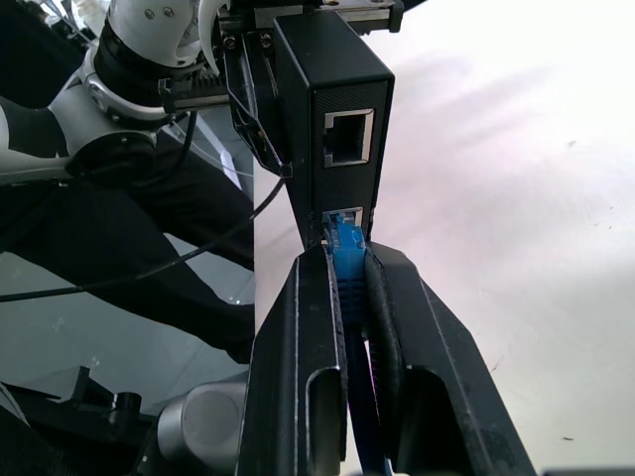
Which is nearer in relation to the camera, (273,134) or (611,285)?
(273,134)

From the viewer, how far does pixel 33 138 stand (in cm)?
26.2

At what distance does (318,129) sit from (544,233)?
0.191m

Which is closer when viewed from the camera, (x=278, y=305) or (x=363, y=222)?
(x=278, y=305)

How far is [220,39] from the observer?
0.129m

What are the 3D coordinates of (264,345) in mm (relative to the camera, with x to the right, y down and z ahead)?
(-8, 18, 66)

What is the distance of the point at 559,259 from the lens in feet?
0.699

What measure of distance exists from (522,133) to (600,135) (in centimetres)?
4.5

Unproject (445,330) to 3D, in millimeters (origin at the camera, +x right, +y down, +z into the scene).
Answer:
(22, 16, 65)

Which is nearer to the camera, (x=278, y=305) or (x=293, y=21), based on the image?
(x=278, y=305)

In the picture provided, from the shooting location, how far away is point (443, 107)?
322 mm

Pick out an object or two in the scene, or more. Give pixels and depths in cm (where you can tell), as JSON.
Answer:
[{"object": "blue Ethernet cable", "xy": [346, 247]}, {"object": "box", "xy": [332, 110], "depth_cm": 8.4}]

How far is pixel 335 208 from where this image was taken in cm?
10.3

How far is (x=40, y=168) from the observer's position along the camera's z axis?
0.262 meters

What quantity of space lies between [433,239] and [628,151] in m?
0.122

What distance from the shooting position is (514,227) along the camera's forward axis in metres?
0.234

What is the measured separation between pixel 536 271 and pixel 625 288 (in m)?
0.040

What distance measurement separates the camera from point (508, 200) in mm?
246
